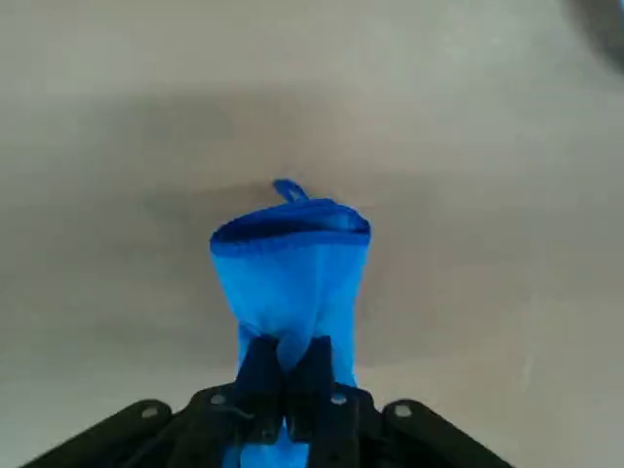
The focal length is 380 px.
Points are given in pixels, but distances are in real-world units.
Input: how far between the point at (x=441, y=23) and the point at (x=15, y=241)
Output: approx. 32.3 cm
Input: need distance the point at (x=602, y=335) to the point at (x=577, y=239)
Output: approx. 9.6 cm
Input: What is the depth separation between the point at (x=201, y=409) and the point at (x=602, y=335), the farther of the two?
Output: approx. 21.0 cm
Input: What distance is the point at (x=441, y=23) from the camera at?
Output: approx. 21.8 cm
Input: How much depth separates the point at (x=287, y=62) from the point at (x=15, y=241)?
Output: approx. 4.6 cm
Input: What's the range from the camera to the point at (x=577, y=239)?
Output: approx. 27.0 cm
Input: the point at (x=598, y=134) further than 40 cm from cam
Output: no
